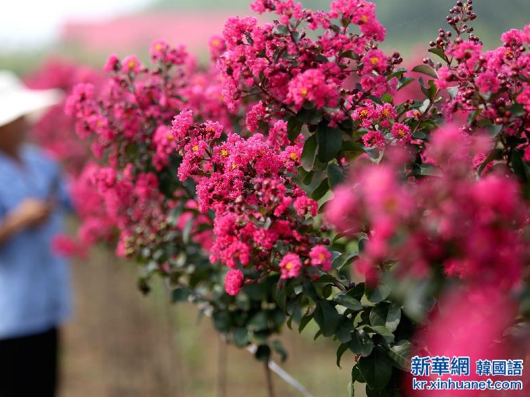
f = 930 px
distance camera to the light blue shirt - 271 centimeters
